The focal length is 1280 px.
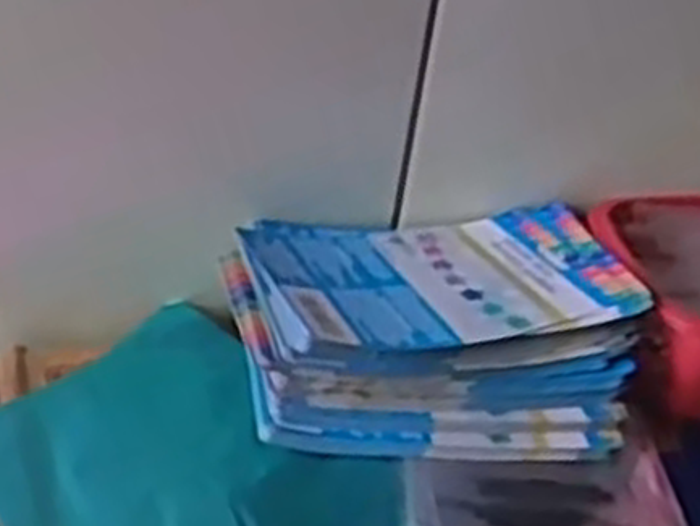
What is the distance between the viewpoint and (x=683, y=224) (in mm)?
790

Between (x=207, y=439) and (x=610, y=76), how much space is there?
328 millimetres

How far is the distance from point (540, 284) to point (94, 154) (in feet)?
0.848

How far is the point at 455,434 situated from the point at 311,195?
6.54 inches

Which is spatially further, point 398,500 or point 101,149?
point 101,149

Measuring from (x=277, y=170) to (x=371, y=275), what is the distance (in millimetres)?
90

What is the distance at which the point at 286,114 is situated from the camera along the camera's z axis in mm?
725

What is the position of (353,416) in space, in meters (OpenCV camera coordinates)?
(0.001, 0.079, 0.664)

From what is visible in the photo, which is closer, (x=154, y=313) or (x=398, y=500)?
(x=398, y=500)

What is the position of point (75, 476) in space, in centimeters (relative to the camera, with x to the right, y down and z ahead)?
(-13.6, 10.5, 62.0)

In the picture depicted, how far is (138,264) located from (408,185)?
16.3 cm

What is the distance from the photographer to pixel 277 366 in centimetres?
63.8

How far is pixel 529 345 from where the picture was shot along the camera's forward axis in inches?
26.37

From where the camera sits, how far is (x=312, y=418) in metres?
0.657

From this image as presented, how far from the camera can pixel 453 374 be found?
0.667m

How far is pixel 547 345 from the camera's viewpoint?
67.2 centimetres

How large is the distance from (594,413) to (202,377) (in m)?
0.212

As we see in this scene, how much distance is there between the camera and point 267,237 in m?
0.700

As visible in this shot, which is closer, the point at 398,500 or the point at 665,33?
the point at 398,500

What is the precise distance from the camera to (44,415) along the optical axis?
655 millimetres

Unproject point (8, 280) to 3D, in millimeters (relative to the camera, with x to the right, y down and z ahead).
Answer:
(-196, 10, 721)
